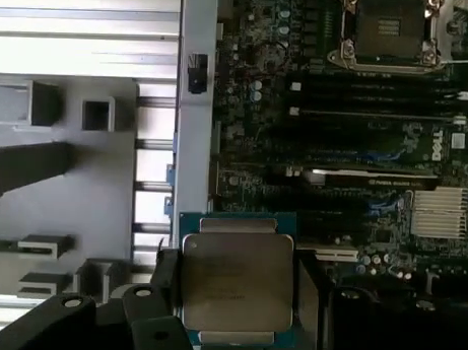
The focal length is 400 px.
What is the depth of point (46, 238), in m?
0.36
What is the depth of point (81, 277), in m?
0.34
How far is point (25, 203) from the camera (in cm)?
37.3
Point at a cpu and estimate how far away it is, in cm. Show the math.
Location: (236, 283)
Endpoints: (236, 345), (240, 232)
Apparent size = sqrt((240 - 236)**2 + (345 - 232)**2) = 113 px
True size ~ 4.5 cm
Distance = focal length * true size / apparent size = 400 * 4.5 / 113 = 15.9 cm
